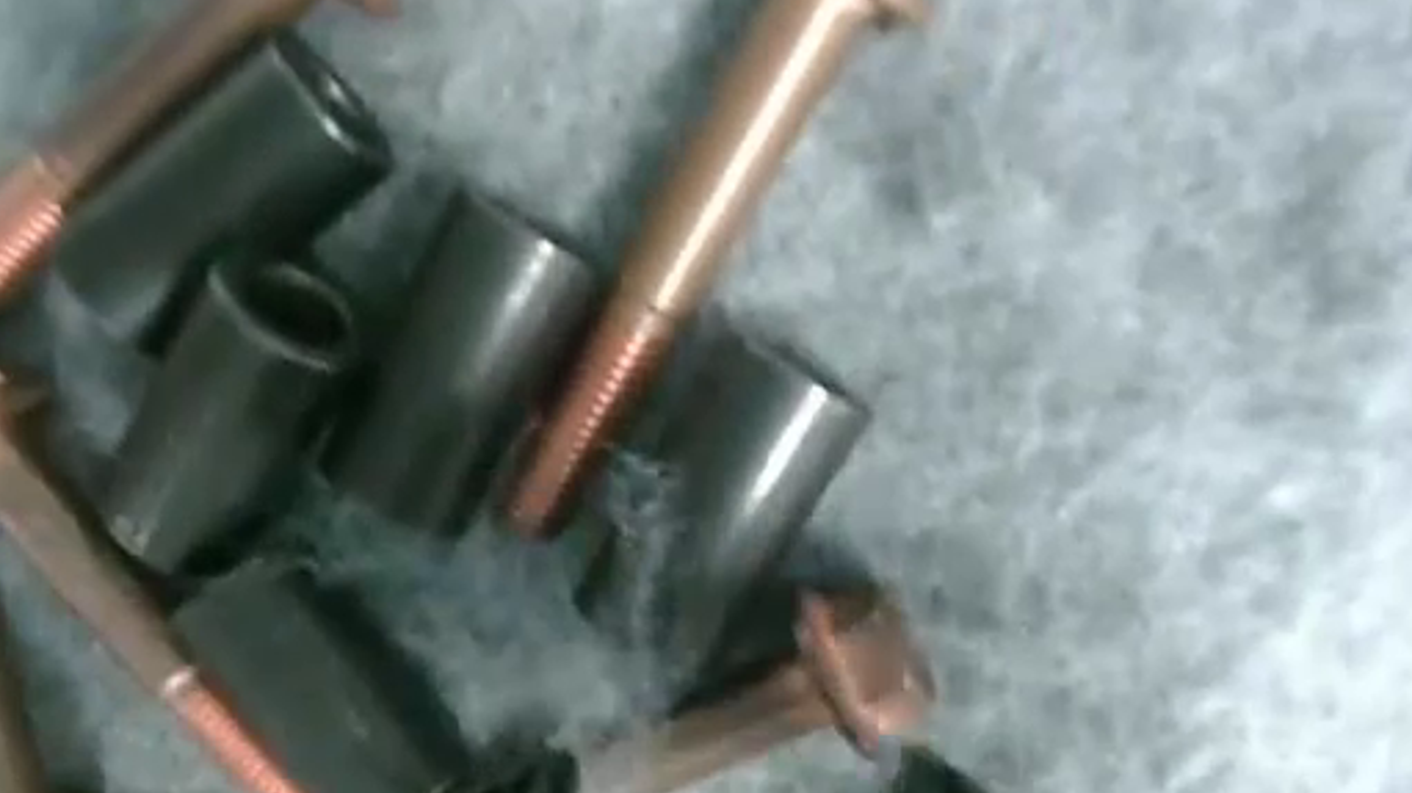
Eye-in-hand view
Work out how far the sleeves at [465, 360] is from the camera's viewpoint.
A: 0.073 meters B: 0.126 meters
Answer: B
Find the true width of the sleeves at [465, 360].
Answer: 0.016 meters
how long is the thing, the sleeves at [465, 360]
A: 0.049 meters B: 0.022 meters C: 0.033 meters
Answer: C
